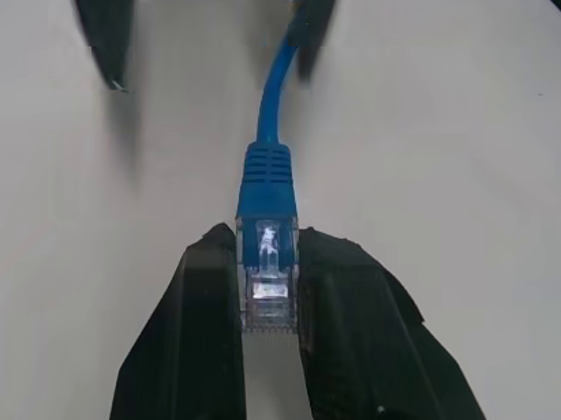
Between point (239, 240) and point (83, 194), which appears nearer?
point (239, 240)

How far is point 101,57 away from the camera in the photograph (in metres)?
0.125

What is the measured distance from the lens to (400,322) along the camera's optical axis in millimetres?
70

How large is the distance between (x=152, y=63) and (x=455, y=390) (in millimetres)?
156

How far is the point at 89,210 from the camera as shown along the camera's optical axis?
0.151m

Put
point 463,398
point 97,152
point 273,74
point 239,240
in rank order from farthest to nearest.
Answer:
point 97,152, point 273,74, point 239,240, point 463,398

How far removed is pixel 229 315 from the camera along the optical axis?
0.229 ft

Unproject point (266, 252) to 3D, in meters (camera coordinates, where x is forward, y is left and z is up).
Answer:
(0.090, 0.002, -0.007)

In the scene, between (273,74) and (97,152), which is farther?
(97,152)

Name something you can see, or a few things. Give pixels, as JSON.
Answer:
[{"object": "blue ethernet cable", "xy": [264, 173]}]

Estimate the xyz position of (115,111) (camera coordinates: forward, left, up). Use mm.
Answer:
(174, 55, 33)

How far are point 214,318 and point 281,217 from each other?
2.8 centimetres

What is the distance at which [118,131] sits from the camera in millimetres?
168

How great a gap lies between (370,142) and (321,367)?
9.1 centimetres

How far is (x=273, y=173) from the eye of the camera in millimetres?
101

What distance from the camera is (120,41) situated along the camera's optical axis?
129 millimetres

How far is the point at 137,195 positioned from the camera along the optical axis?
0.501 ft

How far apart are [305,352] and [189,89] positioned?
0.380 ft
